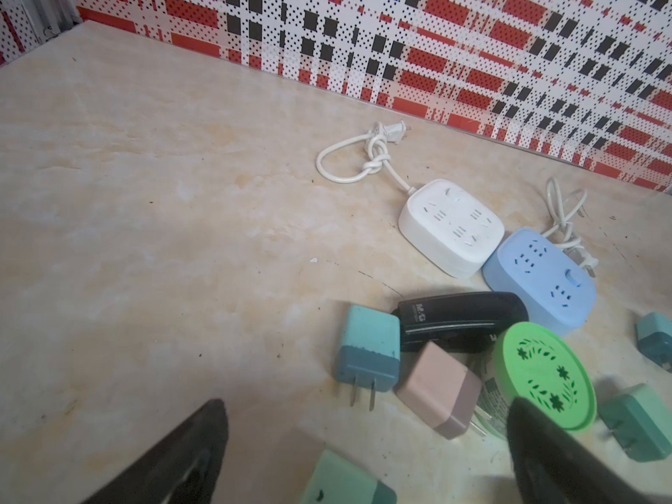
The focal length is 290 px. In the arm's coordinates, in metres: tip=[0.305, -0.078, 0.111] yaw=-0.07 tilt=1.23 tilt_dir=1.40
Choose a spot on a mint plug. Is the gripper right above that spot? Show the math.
Mint plug: pixel (345, 482)
Spot straight below the gripper: (323, 462)
Error right in the image ≈ 0.012 m
Error up in the image ≈ -0.007 m
Image right, in the arm's axes = (cos(yaw), sin(yaw)) = (cos(-0.07), sin(-0.07)) = (0.998, -0.070)
Image up, in the arm's axes = (-sin(yaw), cos(yaw)) = (0.070, 0.998)
Move = error right × image right + error up × image up = 0.012 × (0.998, -0.070) + (-0.007) × (0.070, 0.998) = (0.011, -0.008) m
Target = tip + move = (0.305, -0.078) + (0.011, -0.008) = (0.316, -0.086) m
Distance to move = √(0.011² + (-0.008)²) = 0.014 m
Lined up (within 0.02 m)? 0.014 < 0.02, so yes
